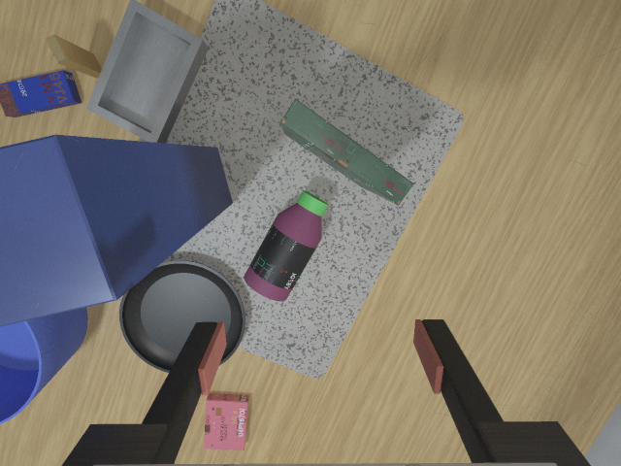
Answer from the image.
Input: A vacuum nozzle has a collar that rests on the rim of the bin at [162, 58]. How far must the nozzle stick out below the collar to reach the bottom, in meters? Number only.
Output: 0.017
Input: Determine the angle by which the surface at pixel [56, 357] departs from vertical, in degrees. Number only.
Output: 4
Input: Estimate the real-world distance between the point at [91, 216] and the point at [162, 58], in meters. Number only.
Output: 0.275
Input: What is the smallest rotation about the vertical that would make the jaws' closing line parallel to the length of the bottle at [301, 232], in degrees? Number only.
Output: 60
